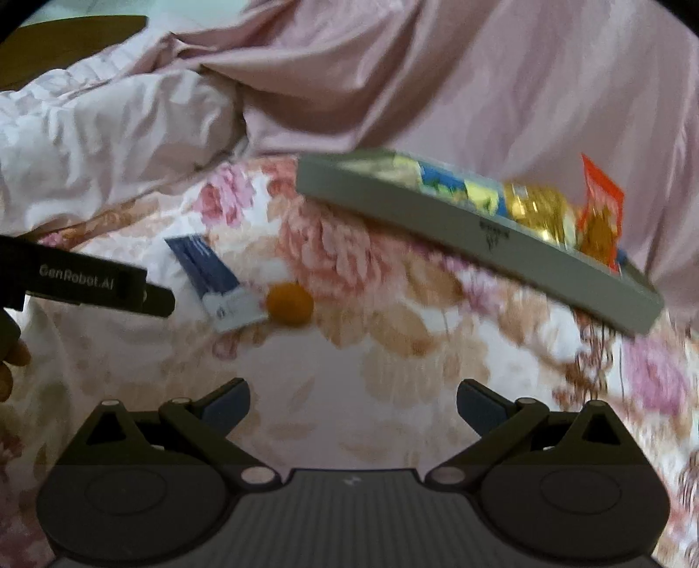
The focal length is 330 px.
Of the surface at 583,148 and the surface at 490,234, the camera is closer to the surface at 490,234.
From the viewpoint of this photo, the surface at 174,222 is 33.3 cm away.
The camera sees the surface at 602,281 at a depth of 18.9 cm.
The distance separating the surface at 455,400 and the surface at 583,148 is roughly 48.1 cm.
